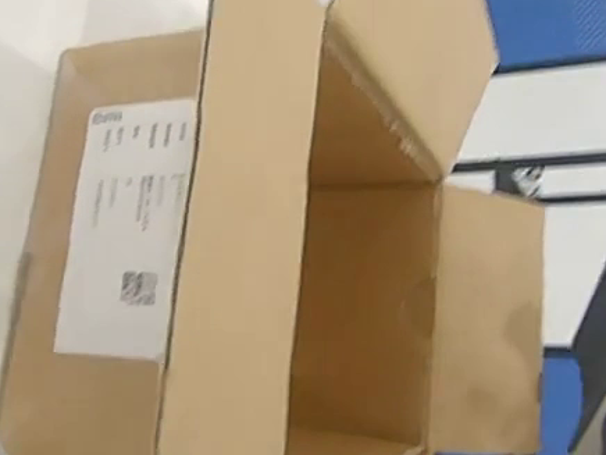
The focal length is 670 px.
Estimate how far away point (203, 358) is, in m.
0.192
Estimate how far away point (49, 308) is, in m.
0.334
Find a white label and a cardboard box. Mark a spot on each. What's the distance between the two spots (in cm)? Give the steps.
White label: at (127, 224), depth ≈ 32.6 cm
Cardboard box: at (362, 285), depth ≈ 58.0 cm
Gap in the image plane ≈ 15.3 cm
Depth gap = 58.0 - 32.6 = 25.4 cm
Total distance = √(gap in the image plane² + depth gap²) = √(15.3² + 25.4²) = 29.7 cm
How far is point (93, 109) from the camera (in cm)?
35.7
